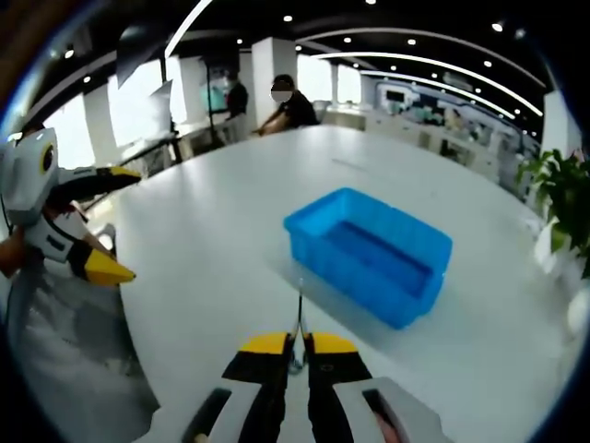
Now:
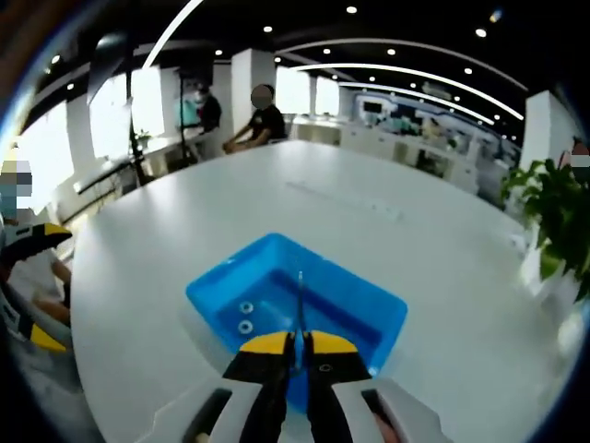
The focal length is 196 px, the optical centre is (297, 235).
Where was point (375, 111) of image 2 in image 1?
[398, 100]
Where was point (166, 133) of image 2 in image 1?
[189, 120]
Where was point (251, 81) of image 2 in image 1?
[273, 69]
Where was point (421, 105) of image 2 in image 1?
[443, 96]
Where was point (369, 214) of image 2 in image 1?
[407, 187]
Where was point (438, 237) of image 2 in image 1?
[464, 210]
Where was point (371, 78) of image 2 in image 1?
[393, 67]
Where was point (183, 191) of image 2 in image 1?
[233, 164]
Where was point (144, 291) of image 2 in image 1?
[214, 242]
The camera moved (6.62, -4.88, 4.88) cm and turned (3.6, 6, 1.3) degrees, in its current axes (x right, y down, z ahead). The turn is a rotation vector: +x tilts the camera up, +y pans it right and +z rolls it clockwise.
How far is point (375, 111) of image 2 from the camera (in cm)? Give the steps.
Match in image 1: (398, 100)
Lens distortion: too large to triangulate
Depth by eye ≈ 384.1 cm
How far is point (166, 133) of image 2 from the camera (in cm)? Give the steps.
Match in image 1: (189, 120)
Lens distortion: too large to triangulate
Depth by eye ≈ 285.1 cm
